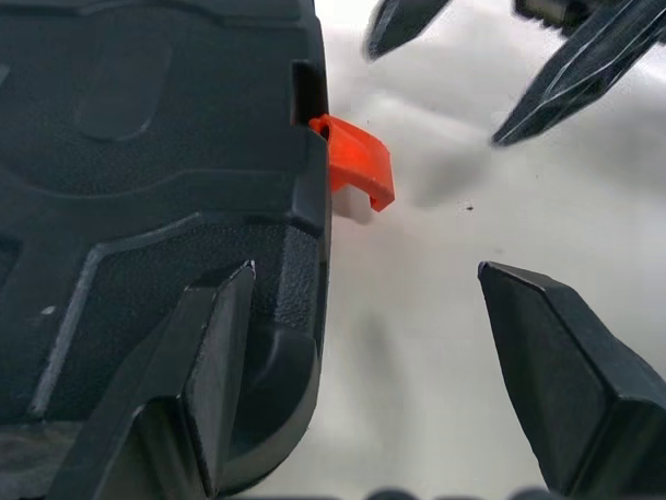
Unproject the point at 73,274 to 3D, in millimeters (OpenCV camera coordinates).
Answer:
(-60, 6, 100)

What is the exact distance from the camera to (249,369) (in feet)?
0.312

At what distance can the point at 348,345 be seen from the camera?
153 mm

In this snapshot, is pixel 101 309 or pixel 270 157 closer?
pixel 101 309

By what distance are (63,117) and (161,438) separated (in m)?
0.112

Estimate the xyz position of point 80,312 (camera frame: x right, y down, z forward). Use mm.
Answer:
(-56, 14, 95)

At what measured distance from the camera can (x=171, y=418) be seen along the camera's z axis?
60 mm

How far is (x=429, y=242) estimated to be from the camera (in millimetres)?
183

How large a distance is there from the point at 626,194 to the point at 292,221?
0.613 ft

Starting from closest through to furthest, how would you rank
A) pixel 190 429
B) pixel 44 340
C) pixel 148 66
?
pixel 190 429 < pixel 44 340 < pixel 148 66

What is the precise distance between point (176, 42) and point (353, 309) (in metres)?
0.116

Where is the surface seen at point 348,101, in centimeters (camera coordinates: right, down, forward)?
(0.8, -7.9, 22.9)

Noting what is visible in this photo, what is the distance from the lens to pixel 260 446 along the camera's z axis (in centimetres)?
9.2

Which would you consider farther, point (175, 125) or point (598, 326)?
point (175, 125)

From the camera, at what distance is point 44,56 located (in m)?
0.146

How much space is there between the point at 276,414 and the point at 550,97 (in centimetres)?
12.2

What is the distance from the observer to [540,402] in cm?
7.6

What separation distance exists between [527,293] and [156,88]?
127 mm

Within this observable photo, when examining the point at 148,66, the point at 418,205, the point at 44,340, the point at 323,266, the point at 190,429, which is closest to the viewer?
the point at 190,429

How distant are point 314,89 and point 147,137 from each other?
0.205 ft

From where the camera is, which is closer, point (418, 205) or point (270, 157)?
point (270, 157)

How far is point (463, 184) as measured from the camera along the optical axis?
0.675 ft

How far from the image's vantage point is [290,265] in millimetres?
112
